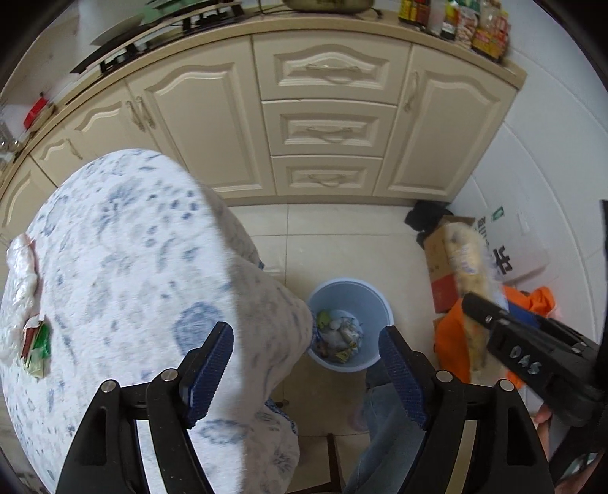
How far from the camera would you say pixel 246,176 is? 85.8 cm
Estimate depth: pixel 131,195. 18.9 cm
Give me the range from the camera to pixel 341,325. 77.8 cm
Please tell me the depth of pixel 472,392 as seen from the camera. 6.1 cm
Given 30 cm, is pixel 192,129 nearer the camera than that? (Y/N) N
Determine the distance from pixel 472,392 to pixel 246,176. 93.3 cm
Need to know if pixel 152,280 is further from the camera than pixel 116,214. (Y/N) N
What's the as-the-crow-flies distance from pixel 152,280 to pixel 341,325? 70.0 cm
